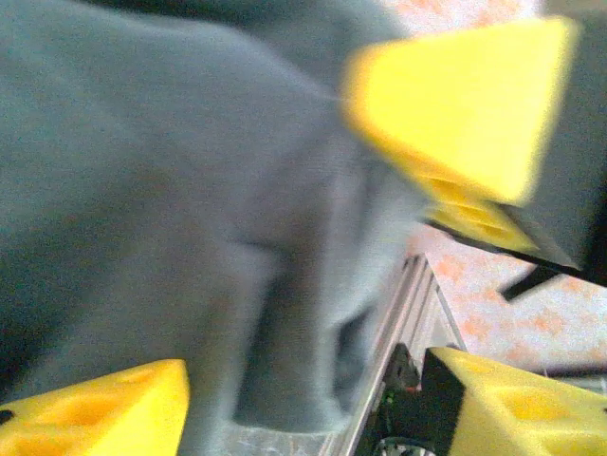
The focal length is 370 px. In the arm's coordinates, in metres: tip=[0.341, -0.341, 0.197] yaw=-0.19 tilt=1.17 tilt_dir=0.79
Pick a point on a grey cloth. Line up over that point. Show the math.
Grey cloth: pixel (196, 214)
Going straight down, the gripper lands at: (302, 367)
Gap right in the image ≈ -0.035 m
Gap up in the image ≈ 0.030 m
Image right, in the arm's axes = (cos(yaw), sin(yaw)) = (cos(-0.19), sin(-0.19)) = (0.982, -0.189)
Image up, in the arm's axes = (-sin(yaw), cos(yaw)) = (0.189, 0.982)
Move = gap right × image right + gap up × image up = -0.035 × (0.982, -0.189) + 0.030 × (0.189, 0.982) = (-0.029, 0.036) m
Goal = tip + move = (0.341, -0.341) + (-0.029, 0.036) = (0.312, -0.305) m
Distance to move = √((-0.029)² + 0.036²) = 0.046 m
Lined up before the move (within 0.02 m)? 0.046 ≥ 0.02, so no
